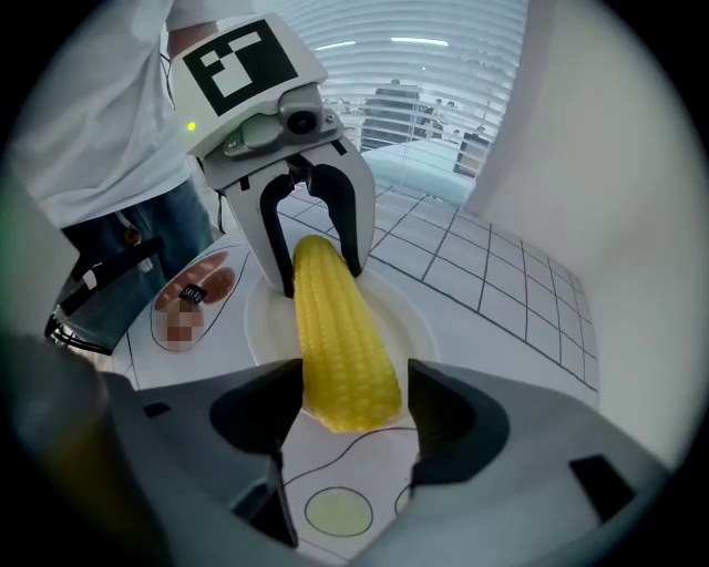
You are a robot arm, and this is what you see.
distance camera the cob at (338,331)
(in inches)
3
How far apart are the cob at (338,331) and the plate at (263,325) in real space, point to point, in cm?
9
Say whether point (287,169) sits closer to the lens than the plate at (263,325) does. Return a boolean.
true
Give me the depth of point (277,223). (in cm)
12
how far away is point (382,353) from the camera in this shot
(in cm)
10
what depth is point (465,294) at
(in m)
0.16
